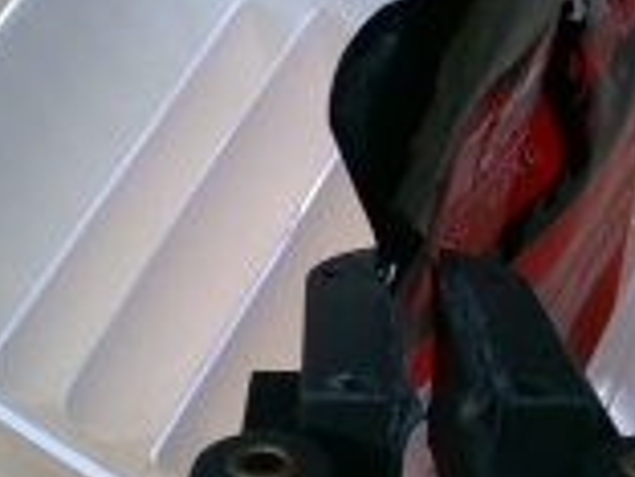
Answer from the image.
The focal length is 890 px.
> How far does the surface at <95, 364> sit from the surface at <246, 254>? Answer in cm.
about 5.1 centimetres
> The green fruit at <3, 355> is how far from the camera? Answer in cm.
There isn't a green fruit in this view.
> What depth would a depth sensor at the camera report for the white ribbed plastic tray at <75, 75>? Answer in cm.
about 24.7 centimetres
